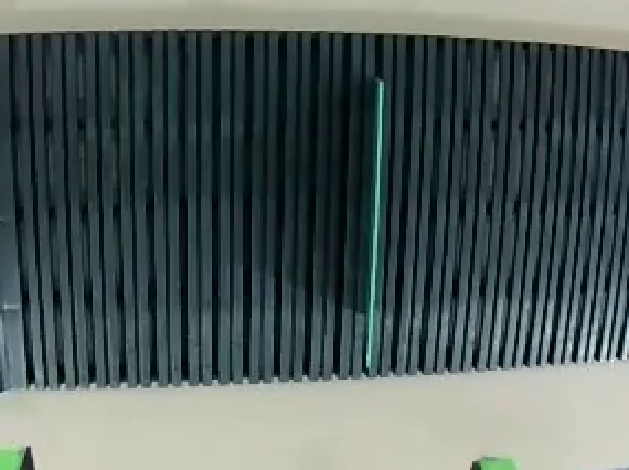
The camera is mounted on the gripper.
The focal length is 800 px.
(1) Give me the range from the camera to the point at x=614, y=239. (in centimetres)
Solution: 42.7 centimetres
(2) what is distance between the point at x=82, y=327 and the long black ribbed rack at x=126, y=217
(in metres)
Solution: 0.061 metres
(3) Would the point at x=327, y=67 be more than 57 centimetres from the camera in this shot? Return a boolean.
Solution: False
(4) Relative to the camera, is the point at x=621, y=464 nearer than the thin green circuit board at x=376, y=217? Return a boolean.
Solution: False
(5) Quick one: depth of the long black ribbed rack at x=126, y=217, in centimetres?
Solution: 36.8 centimetres
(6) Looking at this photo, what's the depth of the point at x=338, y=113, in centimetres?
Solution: 38.2 centimetres
